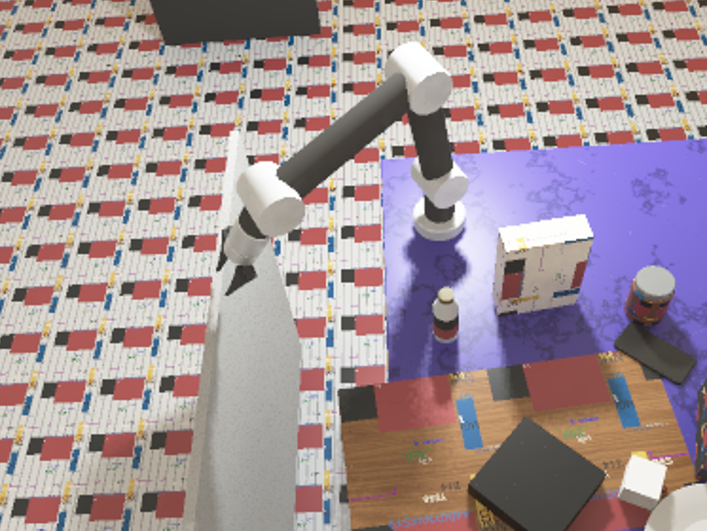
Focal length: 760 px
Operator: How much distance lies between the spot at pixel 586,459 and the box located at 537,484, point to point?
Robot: 0.10 metres
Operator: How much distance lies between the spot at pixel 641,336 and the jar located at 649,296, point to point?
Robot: 0.10 metres
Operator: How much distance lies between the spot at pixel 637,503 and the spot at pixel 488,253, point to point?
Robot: 0.59 metres
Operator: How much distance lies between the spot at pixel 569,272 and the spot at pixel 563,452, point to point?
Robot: 0.34 metres
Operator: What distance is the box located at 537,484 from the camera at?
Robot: 1.27 metres
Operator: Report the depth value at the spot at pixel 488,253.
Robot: 1.63 metres
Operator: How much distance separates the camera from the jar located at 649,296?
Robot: 1.41 metres
